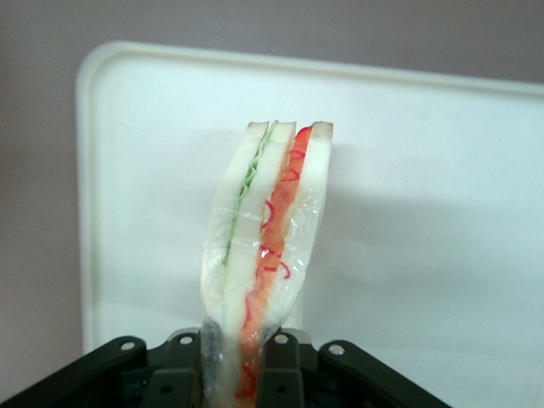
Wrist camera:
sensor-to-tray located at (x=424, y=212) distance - 0.230 m
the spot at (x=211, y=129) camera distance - 0.229 m
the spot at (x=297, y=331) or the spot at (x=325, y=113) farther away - the spot at (x=325, y=113)
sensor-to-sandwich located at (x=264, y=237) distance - 0.144 m
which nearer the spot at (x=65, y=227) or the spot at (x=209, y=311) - the spot at (x=209, y=311)
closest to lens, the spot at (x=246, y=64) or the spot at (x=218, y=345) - the spot at (x=218, y=345)
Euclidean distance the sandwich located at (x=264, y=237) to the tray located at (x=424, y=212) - 0.140 m
